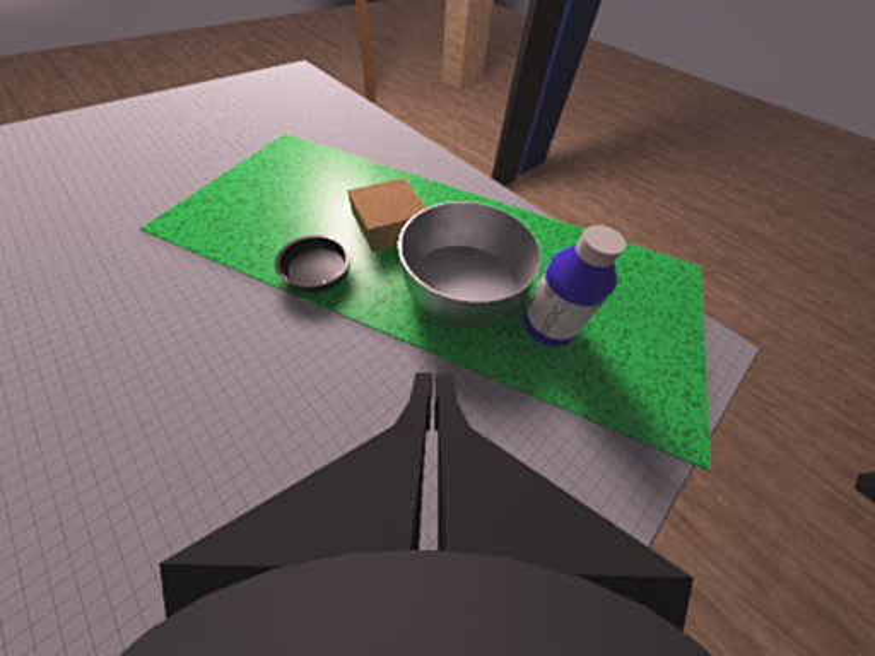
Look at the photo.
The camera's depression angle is 57 degrees.
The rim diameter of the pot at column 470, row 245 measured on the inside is 0.131 m.
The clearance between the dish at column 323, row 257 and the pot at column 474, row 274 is 0.055 m.
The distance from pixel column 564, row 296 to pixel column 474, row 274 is 0.119 m.
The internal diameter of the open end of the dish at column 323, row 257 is 0.066 m.
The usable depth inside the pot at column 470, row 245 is 0.052 m.
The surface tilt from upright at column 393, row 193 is 90 degrees.
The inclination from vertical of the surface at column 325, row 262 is 90 degrees.
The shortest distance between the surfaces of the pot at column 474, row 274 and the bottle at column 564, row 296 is 0.005 m.
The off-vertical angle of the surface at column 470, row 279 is 90 degrees.
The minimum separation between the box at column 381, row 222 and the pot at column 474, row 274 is 0.017 m.
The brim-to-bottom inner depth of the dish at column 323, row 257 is 0.014 m.
